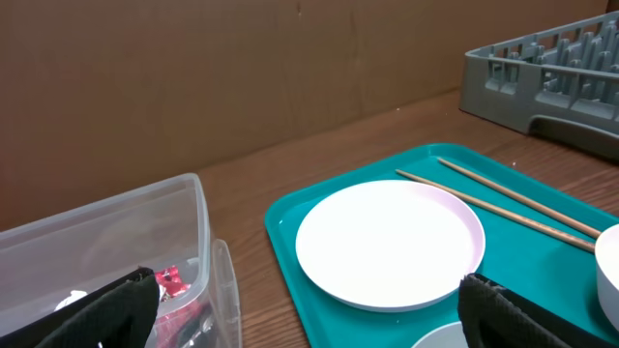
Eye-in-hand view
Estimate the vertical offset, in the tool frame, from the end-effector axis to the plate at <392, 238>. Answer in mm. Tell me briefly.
You'd move 137 mm down.

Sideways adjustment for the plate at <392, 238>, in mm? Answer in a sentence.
Compared with the fingertips, the plate at <392, 238> sits off to the side by 88 mm right.

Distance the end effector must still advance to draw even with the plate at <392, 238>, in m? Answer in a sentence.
The remaining forward travel before the fingers are even with the plate at <392, 238> is 0.202 m.

